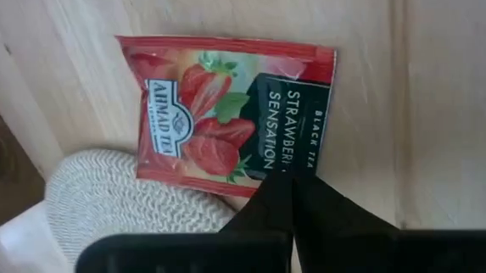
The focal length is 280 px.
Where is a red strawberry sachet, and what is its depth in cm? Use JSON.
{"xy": [236, 95], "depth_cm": 9.6}
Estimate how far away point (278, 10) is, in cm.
8.7
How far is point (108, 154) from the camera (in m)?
0.151
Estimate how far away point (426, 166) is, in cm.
8.9
